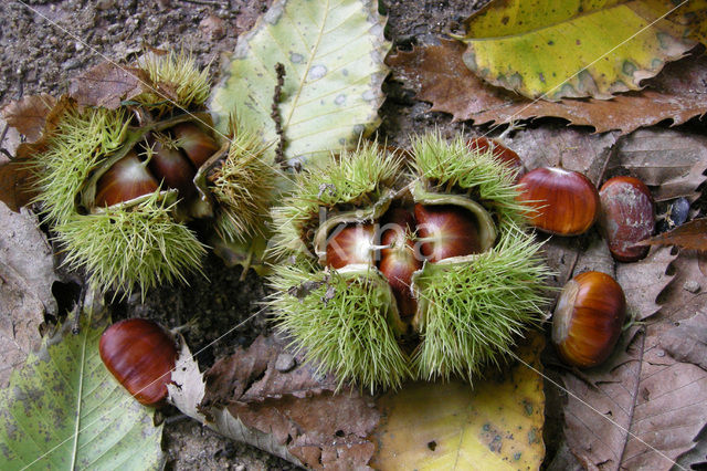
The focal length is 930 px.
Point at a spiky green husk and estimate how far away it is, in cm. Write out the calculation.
Location: (442, 289)
Endpoints: (276, 269), (546, 269)
Span in pixels = 546 − 276 = 270 px
Actual span ≈ 8.3 cm
Distance = focal length × actual span / span in pixels = 930 × 8.3 / 270 = 28.6 cm
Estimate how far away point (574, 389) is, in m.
0.313
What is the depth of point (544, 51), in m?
0.342
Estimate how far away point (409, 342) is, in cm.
29.6
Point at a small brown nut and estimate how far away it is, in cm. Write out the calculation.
Location: (588, 318)
Endpoints: (576, 365), (601, 273)
Span in pixels = √((601 − 576)² + (365 − 273)²) = 95 px
Actual span ≈ 3.1 cm
Distance = focal length × actual span / span in pixels = 930 × 3.1 / 95 = 30.3 cm
